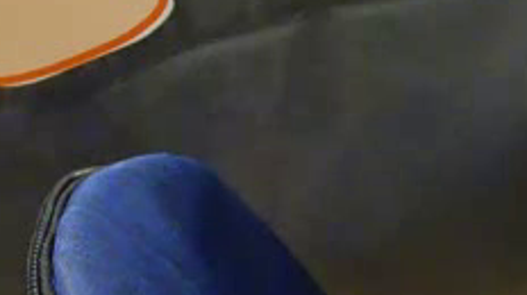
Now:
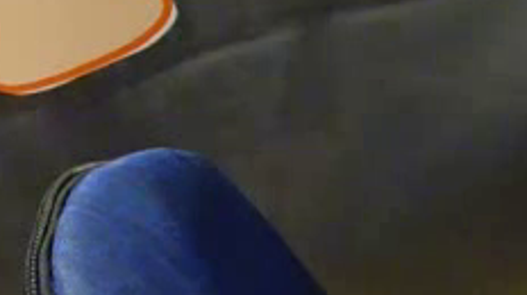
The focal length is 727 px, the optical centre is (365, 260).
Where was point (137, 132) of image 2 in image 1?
[129, 128]
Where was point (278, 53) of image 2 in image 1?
[276, 47]
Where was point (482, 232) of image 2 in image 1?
[483, 234]
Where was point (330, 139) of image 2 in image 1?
[329, 137]
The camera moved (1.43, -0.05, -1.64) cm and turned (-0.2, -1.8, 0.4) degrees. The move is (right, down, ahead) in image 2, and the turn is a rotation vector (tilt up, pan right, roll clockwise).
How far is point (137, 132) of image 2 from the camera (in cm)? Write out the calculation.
Same point in image 1: (129, 128)
Lens distortion: too large to triangulate
Depth by eye ≈ 48.9 cm
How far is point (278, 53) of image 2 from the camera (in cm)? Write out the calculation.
Same point in image 1: (276, 47)
Lens distortion: too large to triangulate
Depth by eye ≈ 45.8 cm
